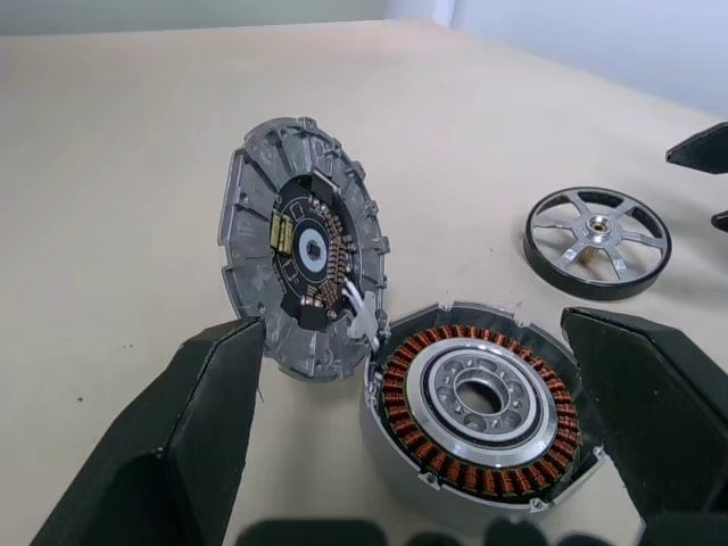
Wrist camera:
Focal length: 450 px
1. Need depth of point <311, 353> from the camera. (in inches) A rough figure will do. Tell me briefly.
Along the camera's viewing axis, point <311, 353> is 5 inches out.
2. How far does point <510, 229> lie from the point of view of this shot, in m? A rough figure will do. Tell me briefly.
Point <510, 229> sits 0.27 meters from the camera.
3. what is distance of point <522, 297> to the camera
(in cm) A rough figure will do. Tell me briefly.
From the lens, point <522, 297> is about 23 centimeters away.
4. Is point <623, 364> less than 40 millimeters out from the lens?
No.
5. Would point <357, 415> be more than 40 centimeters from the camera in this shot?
No.
